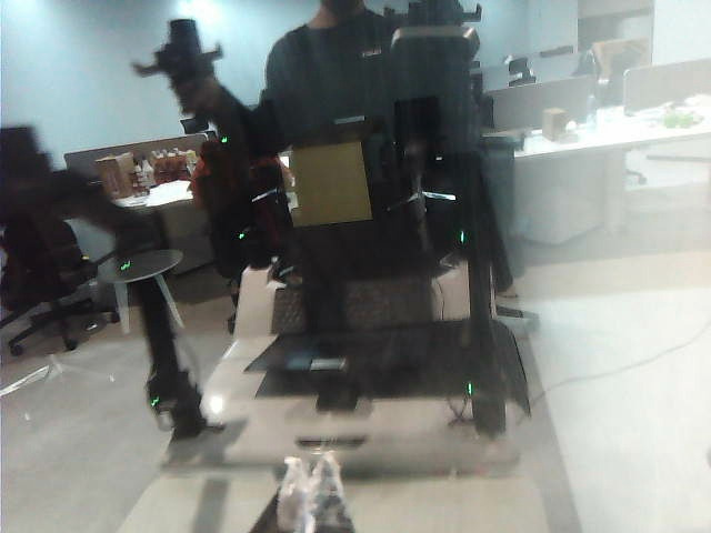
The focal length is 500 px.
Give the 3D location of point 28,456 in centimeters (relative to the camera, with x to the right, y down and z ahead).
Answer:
(-150.3, 86.6, 227.6)

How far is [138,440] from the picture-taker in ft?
7.456

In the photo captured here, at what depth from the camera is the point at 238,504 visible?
903 millimetres

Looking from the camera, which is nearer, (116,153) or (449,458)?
(449,458)

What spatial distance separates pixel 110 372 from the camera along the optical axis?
9.505 ft

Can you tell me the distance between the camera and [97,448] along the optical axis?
7.414 feet

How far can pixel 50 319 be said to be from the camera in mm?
3590

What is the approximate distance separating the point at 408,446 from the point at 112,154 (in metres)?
3.723

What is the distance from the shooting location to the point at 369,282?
1361 millimetres

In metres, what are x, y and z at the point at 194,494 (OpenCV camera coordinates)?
(-0.310, 0.427, 0.942)

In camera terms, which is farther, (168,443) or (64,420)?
(64,420)

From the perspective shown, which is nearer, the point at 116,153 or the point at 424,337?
the point at 424,337

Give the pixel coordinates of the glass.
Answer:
(367,222)

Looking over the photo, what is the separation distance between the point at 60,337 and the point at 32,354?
0.732ft

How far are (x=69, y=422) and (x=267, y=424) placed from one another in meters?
1.938

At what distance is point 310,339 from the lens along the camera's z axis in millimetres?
1301

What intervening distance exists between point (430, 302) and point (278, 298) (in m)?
0.425

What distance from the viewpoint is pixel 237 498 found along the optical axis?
91.7 cm
